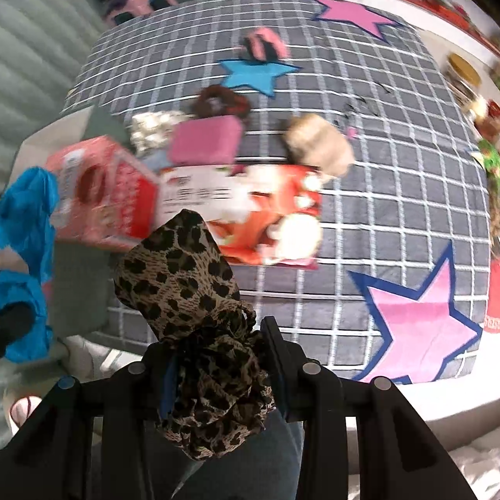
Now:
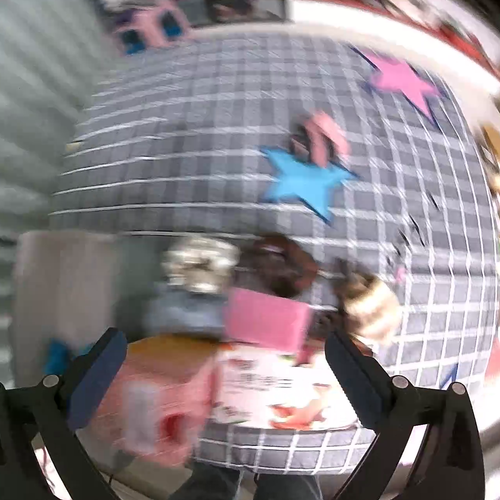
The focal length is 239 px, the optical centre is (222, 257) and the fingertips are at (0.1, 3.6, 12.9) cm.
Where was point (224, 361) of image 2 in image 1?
[165, 181]
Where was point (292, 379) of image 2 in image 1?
[227, 188]
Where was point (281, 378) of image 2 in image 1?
[216, 188]
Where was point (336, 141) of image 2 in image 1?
[275, 43]
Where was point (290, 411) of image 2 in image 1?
[230, 229]
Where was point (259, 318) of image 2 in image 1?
[194, 138]
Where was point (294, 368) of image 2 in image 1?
[229, 177]
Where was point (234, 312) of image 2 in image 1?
[174, 138]
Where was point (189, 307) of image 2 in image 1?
[145, 159]
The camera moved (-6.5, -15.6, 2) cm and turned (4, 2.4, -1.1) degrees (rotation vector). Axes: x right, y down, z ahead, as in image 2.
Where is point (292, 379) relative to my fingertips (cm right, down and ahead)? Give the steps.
In image 1: (227, 188)
Lens distortion: too large to triangulate
Depth by eye: about 18.7 cm
Right of the camera: about 6.3 cm
Down from the camera: about 10.9 cm
From the fingertips = (right, down, depth) - fingertips = (6.3, 10.9, 18.7) - (0.1, 3.6, 12.9) = (6.2, 7.3, 5.8) cm
If I closed now, would that point be between the fingertips? no
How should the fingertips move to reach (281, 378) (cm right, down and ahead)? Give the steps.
In image 1: (216, 188)
Lens distortion: too large to triangulate
Depth by eye: about 18.9 cm
Right of the camera: about 5.3 cm
Down from the camera: about 10.8 cm
From the fingertips = (right, down, depth) - fingertips = (5.3, 10.8, 18.9) - (0.1, 3.6, 12.9) = (5.2, 7.2, 6.0) cm
If I closed now, would that point be between the fingertips? no
